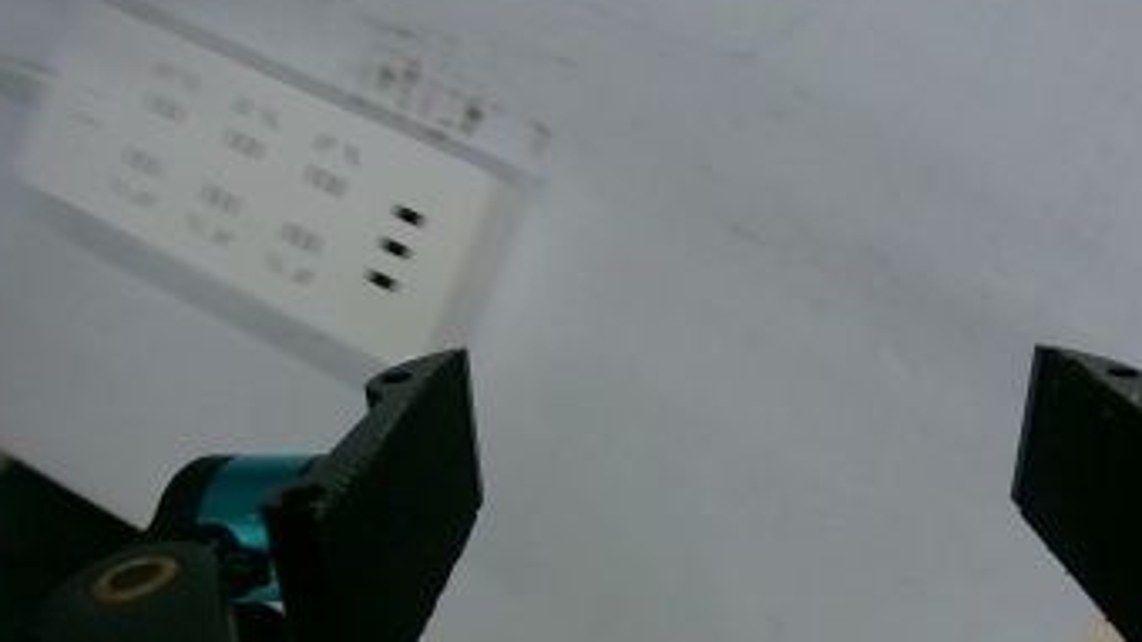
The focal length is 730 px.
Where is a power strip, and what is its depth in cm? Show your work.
Position in the image: (327, 210)
Opposite edges: (225, 280), (311, 86)
Span in the image = sqrt((311 - 225)^2 + (280 - 86)^2) = 212 px
Real span ≈ 8.8 cm
Depth = focal length * real span / span in the image = 730 * 8.8 / 212 = 30.3 cm
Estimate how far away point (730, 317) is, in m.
0.298
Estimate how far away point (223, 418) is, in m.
0.334
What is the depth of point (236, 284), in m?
0.303
